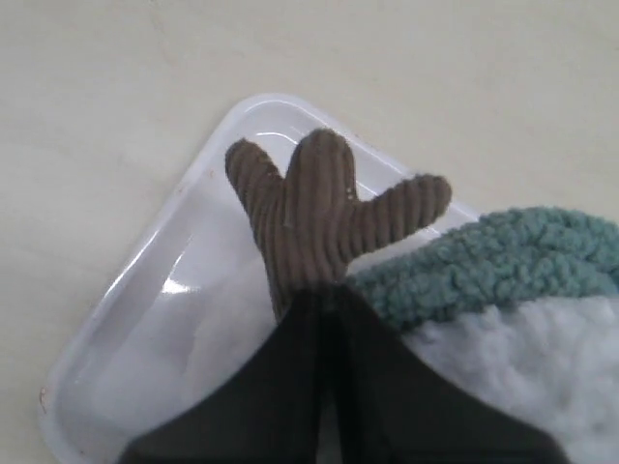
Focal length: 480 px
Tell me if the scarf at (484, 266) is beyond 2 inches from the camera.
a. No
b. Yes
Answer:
b.
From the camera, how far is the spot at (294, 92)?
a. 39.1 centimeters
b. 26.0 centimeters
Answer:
b.
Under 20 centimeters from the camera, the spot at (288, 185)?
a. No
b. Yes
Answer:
b.
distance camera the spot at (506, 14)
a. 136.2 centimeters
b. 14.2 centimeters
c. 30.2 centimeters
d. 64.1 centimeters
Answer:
c.
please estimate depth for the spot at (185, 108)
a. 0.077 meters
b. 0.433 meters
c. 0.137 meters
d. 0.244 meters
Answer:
d.
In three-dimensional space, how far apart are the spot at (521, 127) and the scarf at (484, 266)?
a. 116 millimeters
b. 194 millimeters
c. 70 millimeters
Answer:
b.
